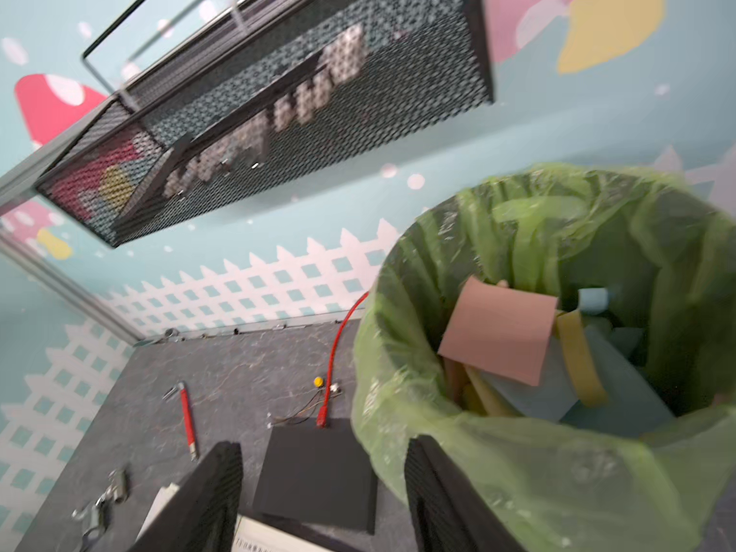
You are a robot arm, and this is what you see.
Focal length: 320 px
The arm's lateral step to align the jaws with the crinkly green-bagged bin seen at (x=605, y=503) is 12.2 cm right.
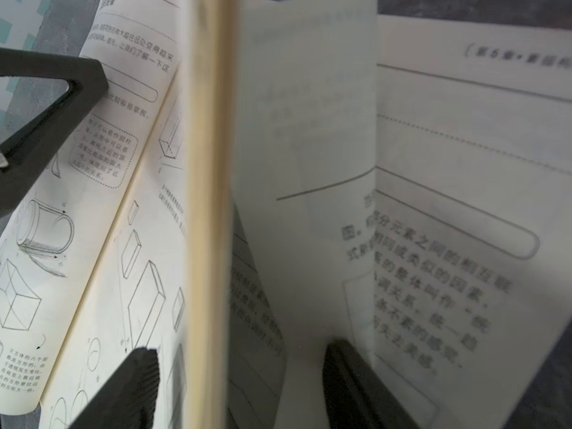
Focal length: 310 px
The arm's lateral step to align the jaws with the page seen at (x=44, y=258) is 12.1 cm left.
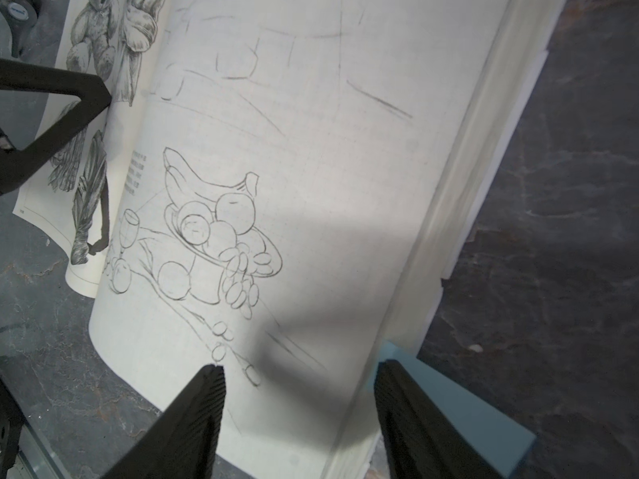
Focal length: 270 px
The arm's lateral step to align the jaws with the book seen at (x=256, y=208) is 2.0 cm left.
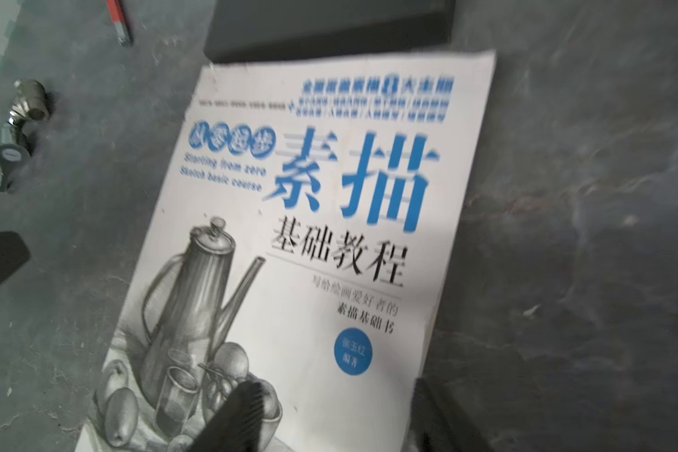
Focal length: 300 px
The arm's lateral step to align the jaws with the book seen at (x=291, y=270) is 2.5 cm left.
